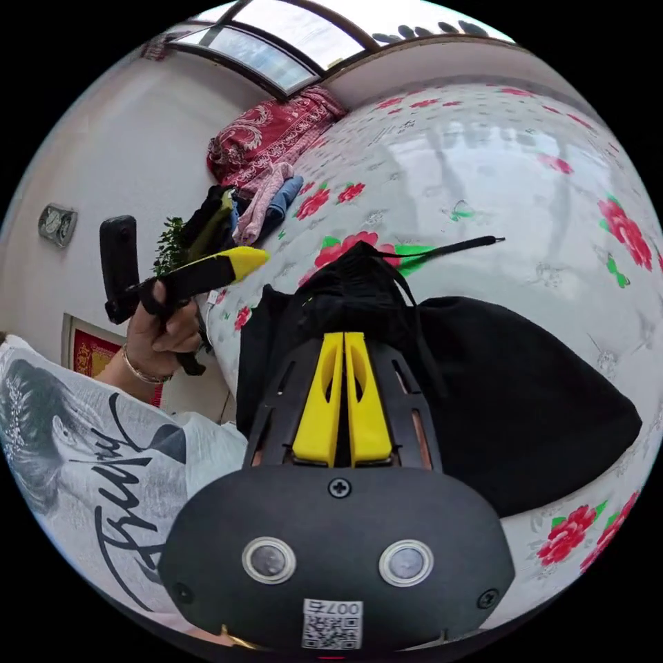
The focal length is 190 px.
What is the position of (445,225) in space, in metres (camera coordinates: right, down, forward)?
(0.185, -0.185, 0.259)

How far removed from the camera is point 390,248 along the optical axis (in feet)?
1.028

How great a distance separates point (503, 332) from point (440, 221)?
0.731ft

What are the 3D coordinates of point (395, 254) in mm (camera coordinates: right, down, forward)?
(103, -136, 293)

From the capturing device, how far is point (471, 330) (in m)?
0.173

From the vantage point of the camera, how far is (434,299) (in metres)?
0.221

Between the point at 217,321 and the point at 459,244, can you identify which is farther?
the point at 217,321

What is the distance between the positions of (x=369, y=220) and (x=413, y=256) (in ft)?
0.535

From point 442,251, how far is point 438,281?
0.054 meters

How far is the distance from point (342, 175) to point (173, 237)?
1.171 metres

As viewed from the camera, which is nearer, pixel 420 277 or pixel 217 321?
pixel 420 277

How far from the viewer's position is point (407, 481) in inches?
1.74

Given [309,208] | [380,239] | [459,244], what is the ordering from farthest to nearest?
1. [309,208]
2. [380,239]
3. [459,244]

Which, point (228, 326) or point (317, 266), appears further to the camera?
point (228, 326)

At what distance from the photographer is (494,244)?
201 millimetres

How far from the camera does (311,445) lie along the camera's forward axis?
6.1 cm

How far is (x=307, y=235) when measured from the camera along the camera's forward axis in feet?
1.677

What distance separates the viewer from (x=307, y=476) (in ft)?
0.154

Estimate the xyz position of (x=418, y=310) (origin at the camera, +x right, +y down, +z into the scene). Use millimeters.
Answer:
(101, -33, 217)

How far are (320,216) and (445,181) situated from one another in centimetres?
35.3

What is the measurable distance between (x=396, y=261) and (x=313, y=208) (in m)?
0.433

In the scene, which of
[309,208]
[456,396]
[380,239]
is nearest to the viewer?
[456,396]

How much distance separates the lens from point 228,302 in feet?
2.425
